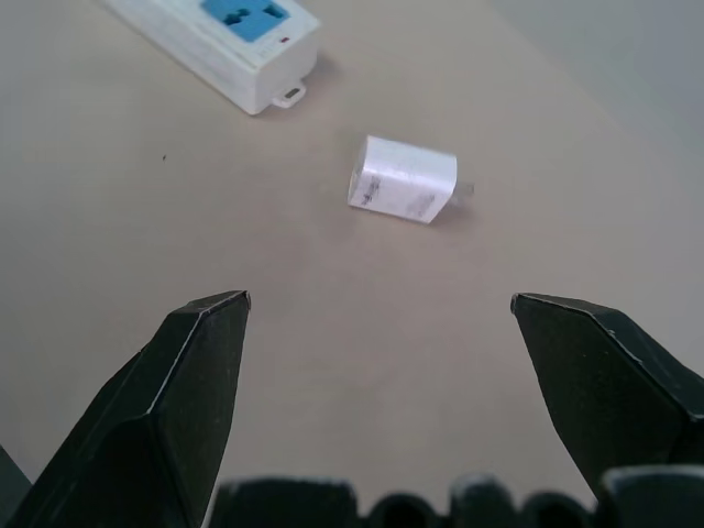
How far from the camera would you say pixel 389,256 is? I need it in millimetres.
222
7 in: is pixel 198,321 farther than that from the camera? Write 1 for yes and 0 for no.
0
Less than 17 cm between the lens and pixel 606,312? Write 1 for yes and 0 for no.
1
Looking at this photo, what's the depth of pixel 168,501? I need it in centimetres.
6.1
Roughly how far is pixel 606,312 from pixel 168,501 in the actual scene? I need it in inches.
3.0
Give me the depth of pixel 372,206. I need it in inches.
8.8
